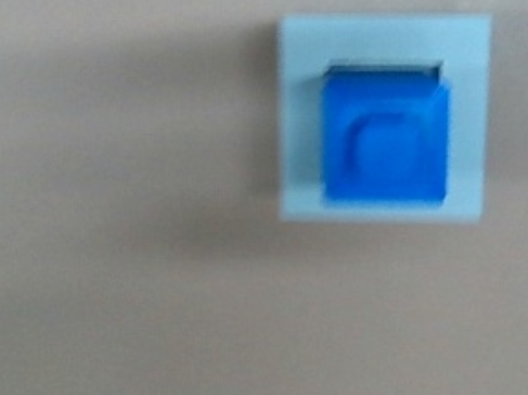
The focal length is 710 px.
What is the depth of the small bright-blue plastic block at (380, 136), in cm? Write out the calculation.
Actual size ≈ 4.9 cm
Opposite edges: (322, 136), (448, 136)
Size in the image = 448 - 322 = 126 px
Distance = focal length * actual size / size in the image = 710 * 4.9 / 126 = 27.6 cm
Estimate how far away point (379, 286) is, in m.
0.406
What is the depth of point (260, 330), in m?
0.414
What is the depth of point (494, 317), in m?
0.406
